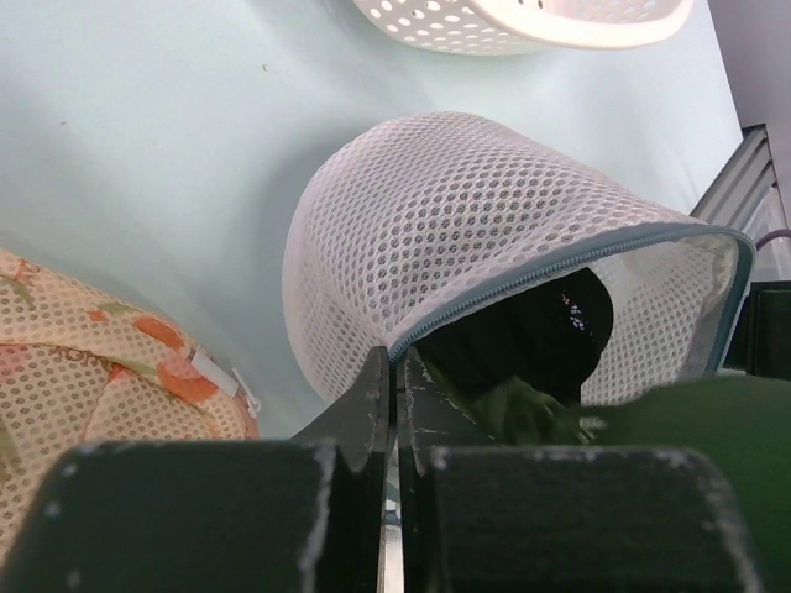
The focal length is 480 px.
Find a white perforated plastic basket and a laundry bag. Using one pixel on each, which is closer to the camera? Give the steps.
White perforated plastic basket: at (473, 27), depth ≈ 23.3 cm
Laundry bag: at (443, 215), depth ≈ 14.2 cm
Comparison: 14.2 < 23.3
Answer: laundry bag
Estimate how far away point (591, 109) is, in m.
0.376
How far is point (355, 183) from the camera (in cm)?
16.7
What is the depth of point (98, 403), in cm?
16.4
